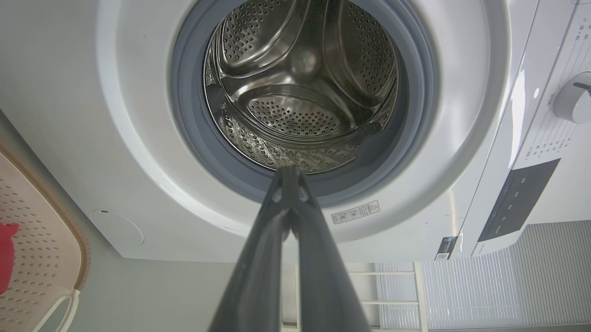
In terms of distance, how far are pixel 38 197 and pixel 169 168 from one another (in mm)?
166

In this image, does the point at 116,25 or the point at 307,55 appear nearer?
the point at 116,25

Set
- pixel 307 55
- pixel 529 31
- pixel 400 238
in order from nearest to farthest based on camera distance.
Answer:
1. pixel 529 31
2. pixel 400 238
3. pixel 307 55

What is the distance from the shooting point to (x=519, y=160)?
30.1 cm

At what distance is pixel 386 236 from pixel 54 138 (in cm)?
55.9

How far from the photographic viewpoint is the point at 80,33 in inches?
9.94

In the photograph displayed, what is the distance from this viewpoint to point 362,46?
586mm

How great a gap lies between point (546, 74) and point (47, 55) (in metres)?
0.597

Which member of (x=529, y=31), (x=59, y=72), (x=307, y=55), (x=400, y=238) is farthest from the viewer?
(x=307, y=55)

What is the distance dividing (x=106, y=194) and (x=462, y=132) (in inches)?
22.50

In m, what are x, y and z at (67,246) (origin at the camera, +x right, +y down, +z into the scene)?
(-0.337, 0.128, 0.325)

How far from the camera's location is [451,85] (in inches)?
10.47

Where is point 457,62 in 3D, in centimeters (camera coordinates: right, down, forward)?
(18.5, -11.1, 25.2)

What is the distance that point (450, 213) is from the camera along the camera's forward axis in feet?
1.152

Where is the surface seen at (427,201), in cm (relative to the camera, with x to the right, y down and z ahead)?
(20.3, 6.3, 34.6)

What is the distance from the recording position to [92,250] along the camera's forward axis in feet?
1.568

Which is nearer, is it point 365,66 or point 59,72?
point 59,72

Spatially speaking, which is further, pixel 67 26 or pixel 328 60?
pixel 328 60

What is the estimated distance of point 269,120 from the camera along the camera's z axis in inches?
28.84

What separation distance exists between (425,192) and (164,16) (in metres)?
0.420

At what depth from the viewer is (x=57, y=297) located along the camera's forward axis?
0.991 feet

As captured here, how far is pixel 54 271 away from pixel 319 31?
0.696 meters

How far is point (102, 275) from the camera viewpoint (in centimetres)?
49.8
